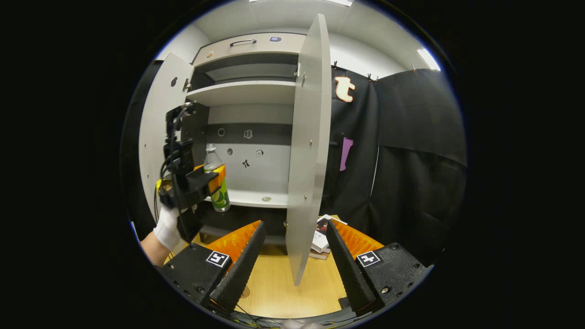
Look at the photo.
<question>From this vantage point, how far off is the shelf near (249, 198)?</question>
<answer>About 19 inches.</answer>
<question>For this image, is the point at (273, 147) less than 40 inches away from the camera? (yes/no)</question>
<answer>Yes.</answer>
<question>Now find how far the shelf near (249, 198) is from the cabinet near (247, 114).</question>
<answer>About 17 inches.</answer>
